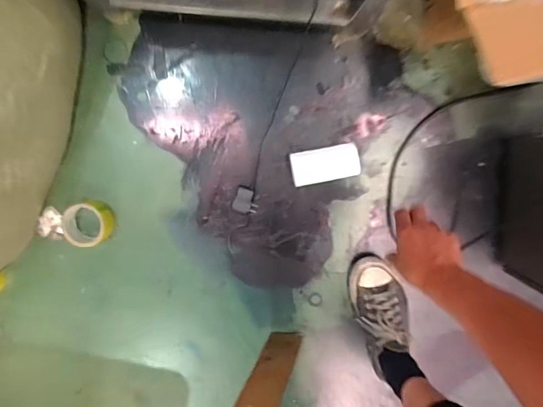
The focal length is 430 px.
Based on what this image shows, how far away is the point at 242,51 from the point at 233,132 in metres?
0.160

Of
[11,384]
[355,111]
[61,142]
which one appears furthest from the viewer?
[11,384]

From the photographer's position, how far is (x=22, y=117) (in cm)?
67.0

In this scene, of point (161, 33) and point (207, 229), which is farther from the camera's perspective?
point (207, 229)

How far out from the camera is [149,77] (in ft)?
2.807

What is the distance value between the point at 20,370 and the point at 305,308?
680 mm

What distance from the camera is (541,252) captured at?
2.741ft

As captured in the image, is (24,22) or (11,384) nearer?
(24,22)

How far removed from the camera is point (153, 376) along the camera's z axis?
0.986 metres

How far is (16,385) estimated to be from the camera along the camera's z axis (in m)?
0.973

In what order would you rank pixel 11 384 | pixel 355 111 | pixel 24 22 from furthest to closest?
pixel 11 384
pixel 355 111
pixel 24 22

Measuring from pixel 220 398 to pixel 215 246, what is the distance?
14.07 inches

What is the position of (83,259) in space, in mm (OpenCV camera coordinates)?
(-425, 127, 945)

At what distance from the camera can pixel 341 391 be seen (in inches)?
39.00

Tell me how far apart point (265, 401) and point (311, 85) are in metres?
0.602

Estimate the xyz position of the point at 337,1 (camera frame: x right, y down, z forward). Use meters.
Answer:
(0.115, -0.354, 0.756)

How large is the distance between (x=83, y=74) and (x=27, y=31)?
0.241m

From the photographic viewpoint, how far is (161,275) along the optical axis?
3.178 feet

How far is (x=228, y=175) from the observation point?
35.17 inches

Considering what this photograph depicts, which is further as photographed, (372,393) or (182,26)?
(372,393)

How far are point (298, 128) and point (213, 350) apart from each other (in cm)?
53.9

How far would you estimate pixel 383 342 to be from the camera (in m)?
0.855

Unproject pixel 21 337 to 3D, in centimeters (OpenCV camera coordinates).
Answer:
(-57.1, 30.7, 94.6)
